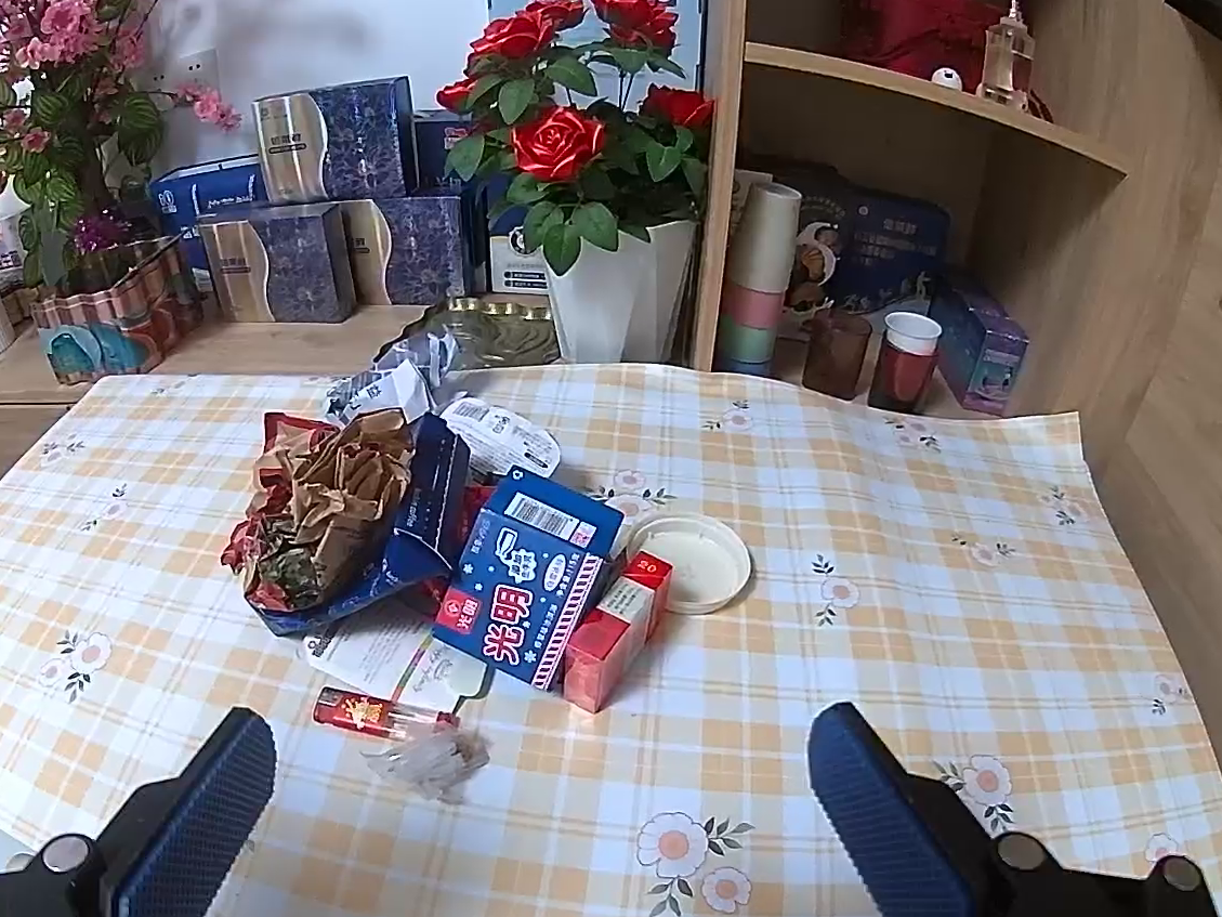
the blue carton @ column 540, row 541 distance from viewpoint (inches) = 15.0
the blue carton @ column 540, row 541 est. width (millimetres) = 79
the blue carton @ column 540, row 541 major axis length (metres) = 0.114
